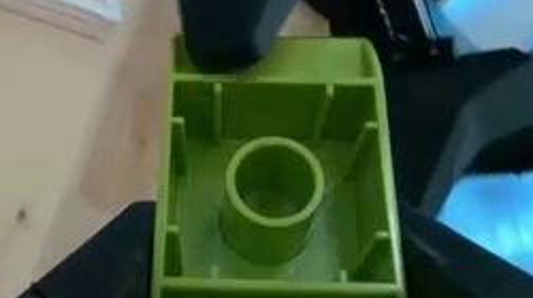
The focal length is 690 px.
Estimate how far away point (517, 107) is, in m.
0.18
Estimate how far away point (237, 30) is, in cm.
10.1
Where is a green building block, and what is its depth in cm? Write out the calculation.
Position in the image: (276, 288)
Edges: (156, 241), (397, 241)
Apparent size = 397 − 156 = 241 px
Actual size ≈ 3.1 cm
Distance = focal length × actual size / apparent size = 690 × 3.1 / 241 = 8.9 cm
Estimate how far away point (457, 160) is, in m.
0.16
